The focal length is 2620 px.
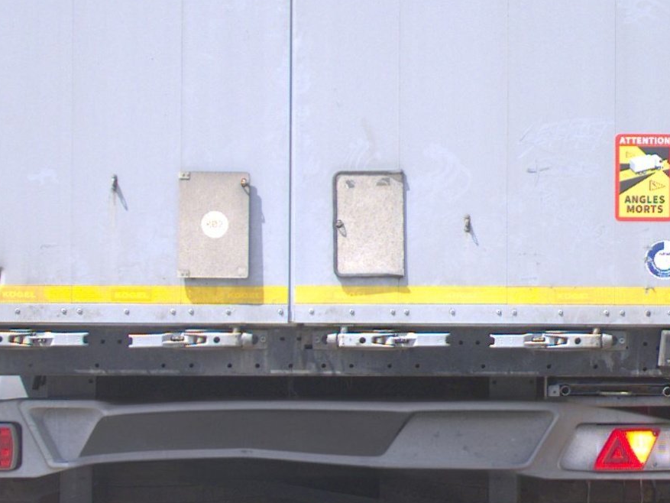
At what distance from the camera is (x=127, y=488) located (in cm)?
845

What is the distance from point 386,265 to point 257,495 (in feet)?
3.38

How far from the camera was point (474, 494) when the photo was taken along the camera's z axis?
8.45 m

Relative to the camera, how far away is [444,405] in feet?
36.1

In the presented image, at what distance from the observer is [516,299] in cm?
761

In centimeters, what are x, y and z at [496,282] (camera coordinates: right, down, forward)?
(48, 9, 774)

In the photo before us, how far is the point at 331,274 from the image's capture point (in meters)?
7.79

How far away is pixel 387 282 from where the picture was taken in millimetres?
7741

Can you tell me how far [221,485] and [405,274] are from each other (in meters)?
0.87

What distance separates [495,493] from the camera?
26.2 feet

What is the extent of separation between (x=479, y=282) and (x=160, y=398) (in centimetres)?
212

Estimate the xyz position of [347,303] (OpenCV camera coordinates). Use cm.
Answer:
(4, 15, 749)

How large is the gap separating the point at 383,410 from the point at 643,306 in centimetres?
434

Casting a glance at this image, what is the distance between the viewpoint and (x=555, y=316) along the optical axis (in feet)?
24.4

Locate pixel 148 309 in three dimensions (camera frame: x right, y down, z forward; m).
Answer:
(-0.53, 0.16, 7.49)

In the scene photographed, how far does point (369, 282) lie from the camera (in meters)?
7.73

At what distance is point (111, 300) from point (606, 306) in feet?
4.63
